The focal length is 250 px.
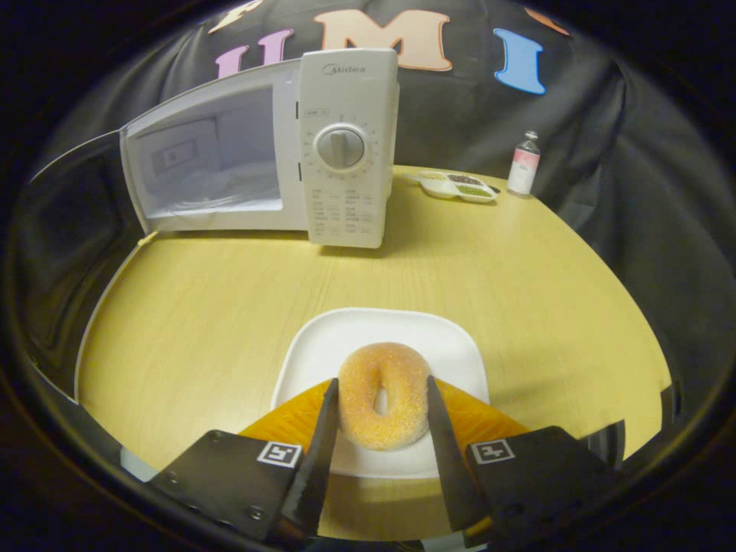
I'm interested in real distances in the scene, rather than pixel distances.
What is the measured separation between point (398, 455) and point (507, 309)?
189mm

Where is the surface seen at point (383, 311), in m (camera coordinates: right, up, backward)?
(0.014, -0.035, -0.212)

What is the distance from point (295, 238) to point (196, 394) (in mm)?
243

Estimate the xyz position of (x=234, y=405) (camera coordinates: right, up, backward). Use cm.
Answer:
(-10.4, -11.1, -14.1)

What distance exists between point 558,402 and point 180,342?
0.357 metres

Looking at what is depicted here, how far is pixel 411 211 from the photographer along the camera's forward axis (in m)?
0.385

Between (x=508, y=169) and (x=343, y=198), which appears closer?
(x=343, y=198)

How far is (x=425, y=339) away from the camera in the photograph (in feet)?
0.623

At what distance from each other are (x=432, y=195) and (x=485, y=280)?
26.7cm

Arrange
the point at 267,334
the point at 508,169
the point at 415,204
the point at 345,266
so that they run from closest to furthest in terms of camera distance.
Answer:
the point at 267,334
the point at 345,266
the point at 415,204
the point at 508,169

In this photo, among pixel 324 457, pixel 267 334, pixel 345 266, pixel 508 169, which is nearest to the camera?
pixel 324 457

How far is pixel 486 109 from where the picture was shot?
0.445m

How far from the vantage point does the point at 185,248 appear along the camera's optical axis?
1.004 feet

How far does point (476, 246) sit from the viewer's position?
1.021 feet

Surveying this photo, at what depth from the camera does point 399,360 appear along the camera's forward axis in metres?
0.146

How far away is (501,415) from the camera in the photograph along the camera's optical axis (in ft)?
0.279

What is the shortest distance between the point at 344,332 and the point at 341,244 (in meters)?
0.119

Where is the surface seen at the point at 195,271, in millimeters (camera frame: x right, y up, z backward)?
(-227, 8, -263)

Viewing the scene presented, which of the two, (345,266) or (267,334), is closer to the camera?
(267,334)

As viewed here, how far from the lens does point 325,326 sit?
0.200 metres

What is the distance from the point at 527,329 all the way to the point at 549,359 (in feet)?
0.140

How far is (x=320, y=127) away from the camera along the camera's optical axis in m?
0.177

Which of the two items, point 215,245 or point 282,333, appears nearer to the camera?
point 282,333
